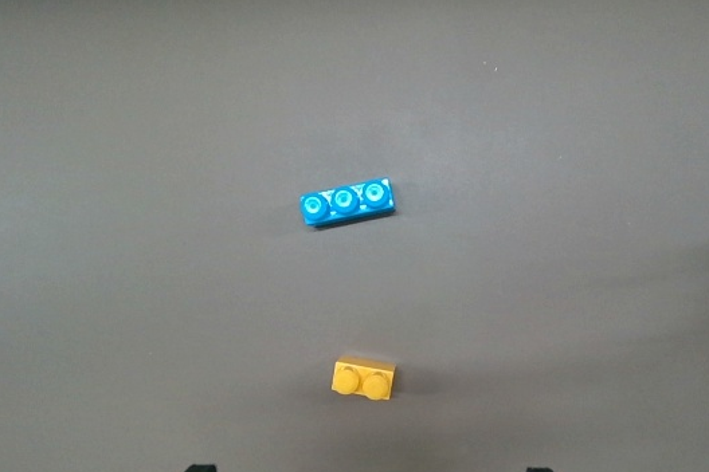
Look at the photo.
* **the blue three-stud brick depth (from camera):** 53.3 centimeters
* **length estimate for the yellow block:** 6.0 centimeters
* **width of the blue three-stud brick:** 3.6 centimeters
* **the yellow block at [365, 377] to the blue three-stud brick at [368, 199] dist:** 18.6 centimeters
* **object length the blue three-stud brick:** 9.3 centimeters
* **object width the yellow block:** 3.7 centimeters
